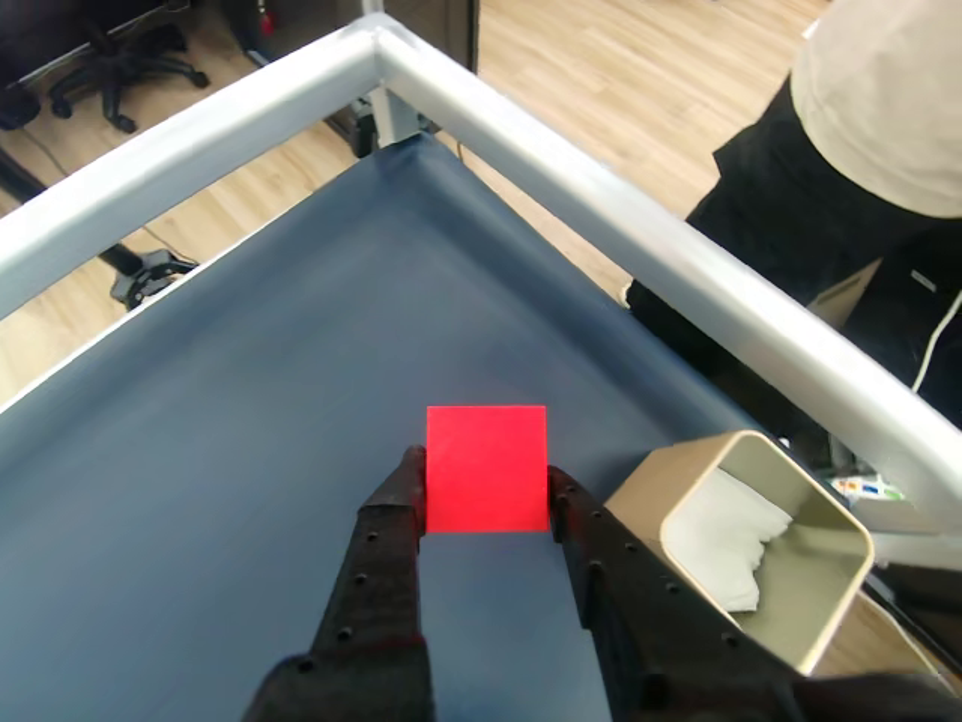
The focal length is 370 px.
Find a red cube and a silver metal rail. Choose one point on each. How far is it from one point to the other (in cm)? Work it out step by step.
Red cube: at (486, 468), depth ≈ 11.9 cm
Silver metal rail: at (602, 196), depth ≈ 20.9 cm
Difference in the image plane ≈ 14.5 cm
Depth difference = 20.9 - 11.9 = 9.0 cm
Total distance = sqrt(difference in the image plane^2 + depth difference^2) = sqrt(14.5^2 + 9.0^2) = 17.1 cm
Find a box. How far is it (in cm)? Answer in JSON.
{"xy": [744, 542], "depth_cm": 20.8}
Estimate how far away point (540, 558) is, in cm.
22.8
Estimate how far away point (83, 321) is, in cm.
108.4
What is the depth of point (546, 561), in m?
0.228
